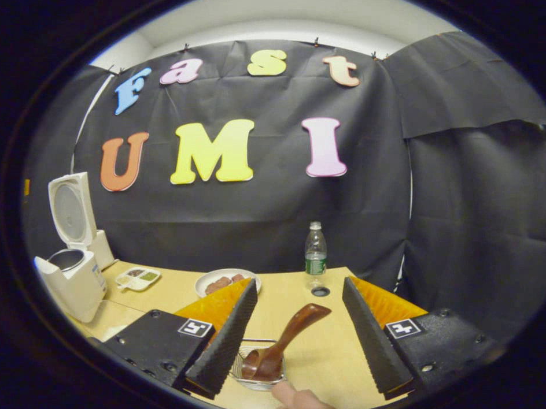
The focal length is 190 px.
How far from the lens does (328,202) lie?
0.729m

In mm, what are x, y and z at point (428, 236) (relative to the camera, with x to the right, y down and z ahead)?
(668, 157, 582)

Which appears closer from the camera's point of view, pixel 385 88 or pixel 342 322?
pixel 342 322

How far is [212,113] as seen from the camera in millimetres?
684

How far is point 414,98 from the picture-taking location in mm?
544

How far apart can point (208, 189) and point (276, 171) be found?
0.280m

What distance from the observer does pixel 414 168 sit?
663 millimetres

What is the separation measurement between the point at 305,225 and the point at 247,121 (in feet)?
1.804

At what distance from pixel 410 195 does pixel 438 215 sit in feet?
0.665

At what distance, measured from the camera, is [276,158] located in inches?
28.03

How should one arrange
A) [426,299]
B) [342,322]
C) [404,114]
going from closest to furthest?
1. [342,322]
2. [426,299]
3. [404,114]

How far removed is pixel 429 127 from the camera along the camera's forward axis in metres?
0.515

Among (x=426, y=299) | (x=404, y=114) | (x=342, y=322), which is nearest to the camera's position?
(x=342, y=322)

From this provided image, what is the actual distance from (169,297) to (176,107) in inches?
33.64

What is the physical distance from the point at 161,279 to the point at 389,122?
1.237 meters

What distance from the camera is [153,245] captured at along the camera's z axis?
0.679 m

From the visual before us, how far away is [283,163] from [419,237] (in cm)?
71.9

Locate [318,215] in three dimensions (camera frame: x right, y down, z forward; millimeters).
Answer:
(184, 49, 731)

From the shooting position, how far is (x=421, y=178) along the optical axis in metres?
0.627

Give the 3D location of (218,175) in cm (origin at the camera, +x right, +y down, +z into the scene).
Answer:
(-21.8, -12.7, 70.7)

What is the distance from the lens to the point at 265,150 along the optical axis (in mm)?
713

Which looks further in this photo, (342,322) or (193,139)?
(193,139)
